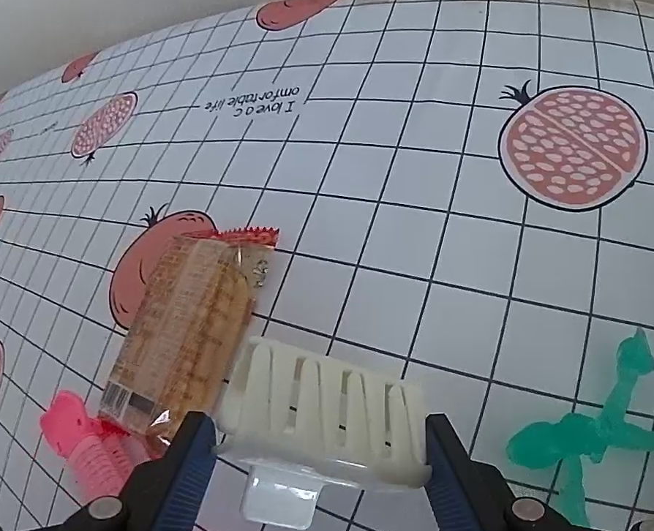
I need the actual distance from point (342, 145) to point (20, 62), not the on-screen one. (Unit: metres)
Around 0.730 m.
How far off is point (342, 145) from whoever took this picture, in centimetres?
Around 20.1 cm.
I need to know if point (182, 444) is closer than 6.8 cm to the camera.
No.
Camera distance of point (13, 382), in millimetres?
Around 225 mm.
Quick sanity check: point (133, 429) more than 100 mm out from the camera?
Yes.
